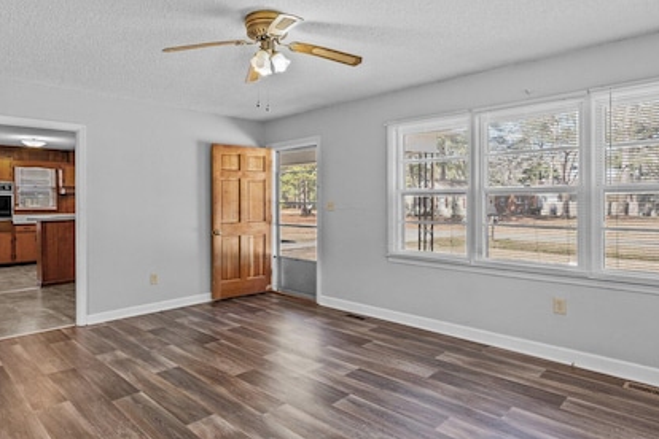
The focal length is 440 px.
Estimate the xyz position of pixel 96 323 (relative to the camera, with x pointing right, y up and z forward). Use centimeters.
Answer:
(-240, -106, 441)

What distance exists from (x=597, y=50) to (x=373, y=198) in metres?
2.36

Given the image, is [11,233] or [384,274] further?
[11,233]

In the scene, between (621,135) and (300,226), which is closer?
(621,135)

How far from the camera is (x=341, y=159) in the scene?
520cm

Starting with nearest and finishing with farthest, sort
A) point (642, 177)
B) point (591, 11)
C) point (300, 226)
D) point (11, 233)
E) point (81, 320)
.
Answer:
point (591, 11)
point (642, 177)
point (81, 320)
point (300, 226)
point (11, 233)

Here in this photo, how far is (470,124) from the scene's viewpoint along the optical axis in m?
4.16

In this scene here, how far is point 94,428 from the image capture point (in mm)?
2440

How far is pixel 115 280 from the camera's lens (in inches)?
181

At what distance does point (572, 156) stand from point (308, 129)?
2974 millimetres

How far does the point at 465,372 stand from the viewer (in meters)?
3.42

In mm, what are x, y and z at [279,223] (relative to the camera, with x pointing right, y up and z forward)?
(-738, -43, 6298)

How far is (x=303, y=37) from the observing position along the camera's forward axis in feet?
9.98

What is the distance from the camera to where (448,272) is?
434 centimetres

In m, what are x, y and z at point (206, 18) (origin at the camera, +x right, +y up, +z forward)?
(-0.78, 1.26, 2.65)

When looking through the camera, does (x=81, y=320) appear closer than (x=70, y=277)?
Yes

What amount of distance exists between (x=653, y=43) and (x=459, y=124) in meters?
1.52

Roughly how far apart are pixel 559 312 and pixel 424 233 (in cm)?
140

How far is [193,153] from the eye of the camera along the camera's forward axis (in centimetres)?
527

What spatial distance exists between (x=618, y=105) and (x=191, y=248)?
4.40 metres

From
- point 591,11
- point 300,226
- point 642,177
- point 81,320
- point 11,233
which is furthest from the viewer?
point 11,233

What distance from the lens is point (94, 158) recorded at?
4.38 m

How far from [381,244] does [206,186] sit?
2.27 m
